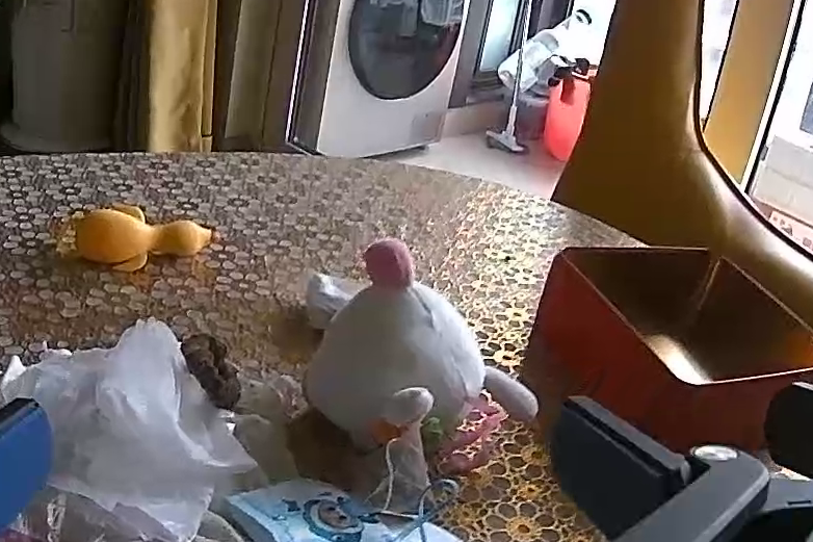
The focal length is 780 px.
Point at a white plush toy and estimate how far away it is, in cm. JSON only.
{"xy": [399, 360], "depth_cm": 39.7}
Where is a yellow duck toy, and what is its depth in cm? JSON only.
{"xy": [115, 237], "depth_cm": 56.1}
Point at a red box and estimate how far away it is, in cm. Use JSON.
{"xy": [705, 332], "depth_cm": 59.8}
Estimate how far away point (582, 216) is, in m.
0.791
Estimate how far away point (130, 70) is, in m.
1.812
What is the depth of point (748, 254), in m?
0.889
